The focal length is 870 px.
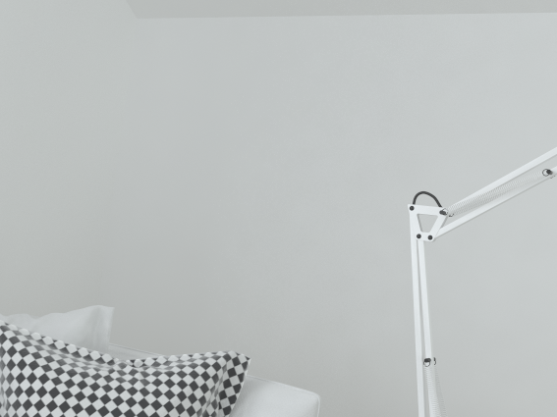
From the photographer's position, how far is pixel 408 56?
218 cm

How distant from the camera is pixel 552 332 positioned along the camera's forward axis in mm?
1956

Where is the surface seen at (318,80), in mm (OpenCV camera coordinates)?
(105, -335, 2295)

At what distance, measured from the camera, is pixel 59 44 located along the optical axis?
2334mm

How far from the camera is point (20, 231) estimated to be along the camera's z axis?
89.5 inches

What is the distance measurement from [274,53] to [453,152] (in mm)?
579

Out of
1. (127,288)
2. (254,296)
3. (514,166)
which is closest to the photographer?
(514,166)

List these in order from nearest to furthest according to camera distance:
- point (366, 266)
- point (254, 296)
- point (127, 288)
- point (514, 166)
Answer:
1. point (514, 166)
2. point (366, 266)
3. point (254, 296)
4. point (127, 288)

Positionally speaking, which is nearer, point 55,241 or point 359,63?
point 359,63

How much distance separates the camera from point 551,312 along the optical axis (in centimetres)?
196

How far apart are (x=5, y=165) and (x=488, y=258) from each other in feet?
4.00

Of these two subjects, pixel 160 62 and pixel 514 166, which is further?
pixel 160 62

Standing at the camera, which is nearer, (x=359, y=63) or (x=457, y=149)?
(x=457, y=149)

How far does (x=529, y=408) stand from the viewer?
197 centimetres

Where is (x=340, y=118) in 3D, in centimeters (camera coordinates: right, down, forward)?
(16, -23, 226)

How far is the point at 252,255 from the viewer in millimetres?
2342

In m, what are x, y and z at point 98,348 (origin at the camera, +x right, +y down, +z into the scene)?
(-0.34, 0.26, 1.63)

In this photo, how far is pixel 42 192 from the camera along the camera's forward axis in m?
2.33

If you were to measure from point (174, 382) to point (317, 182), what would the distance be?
3.07ft

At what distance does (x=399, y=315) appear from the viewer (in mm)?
2130

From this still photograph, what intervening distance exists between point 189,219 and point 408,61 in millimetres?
747

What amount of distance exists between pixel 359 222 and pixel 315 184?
158 millimetres

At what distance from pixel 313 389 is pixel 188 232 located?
572 millimetres
